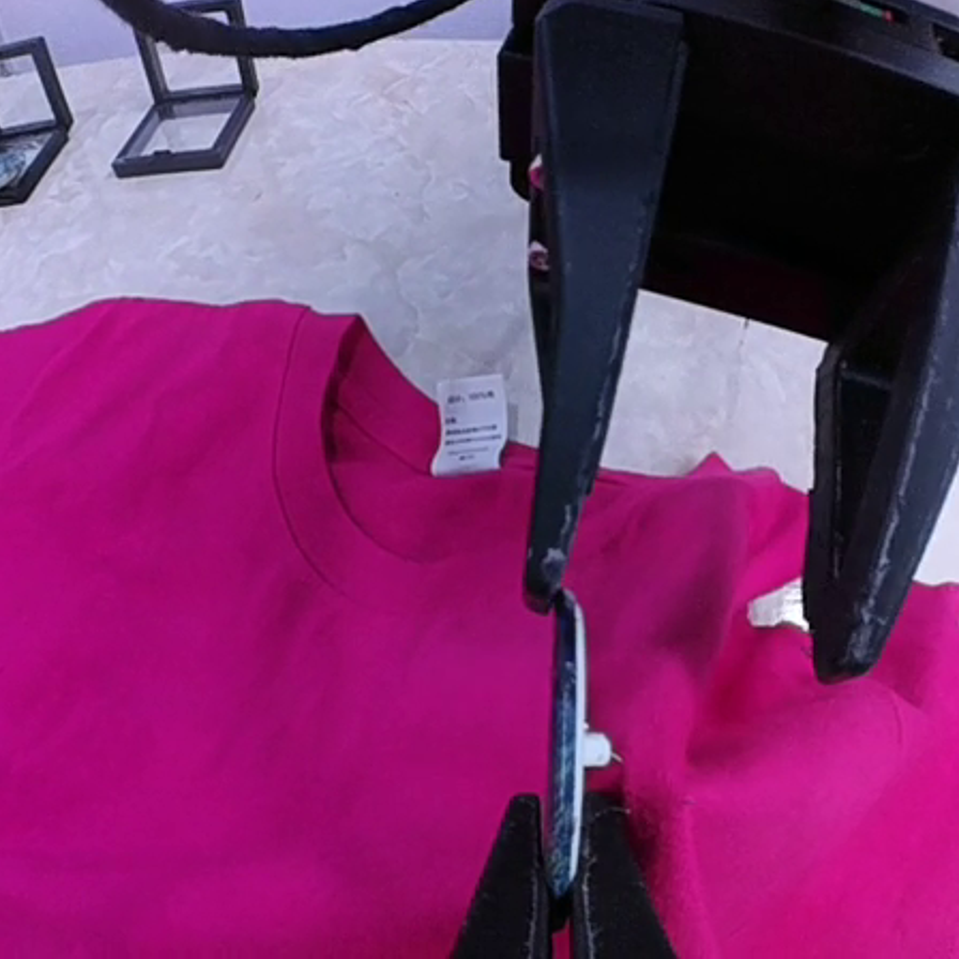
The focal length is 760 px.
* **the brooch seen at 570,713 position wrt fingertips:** right by 0.2 centimetres / up by 1.9 centimetres / forward by 0.3 centimetres
